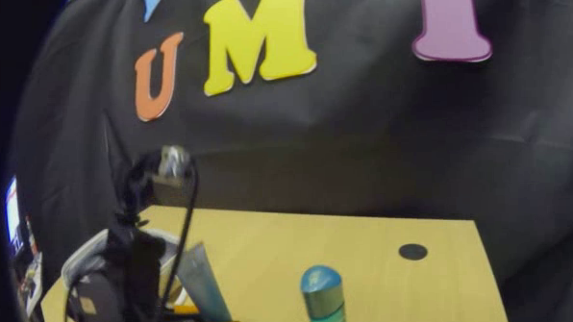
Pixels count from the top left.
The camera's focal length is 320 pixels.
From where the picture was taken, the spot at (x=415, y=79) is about 0.56m away.
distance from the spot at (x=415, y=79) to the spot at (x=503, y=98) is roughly 0.19m
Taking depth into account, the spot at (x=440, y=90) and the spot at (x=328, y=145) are 0.28m apart.
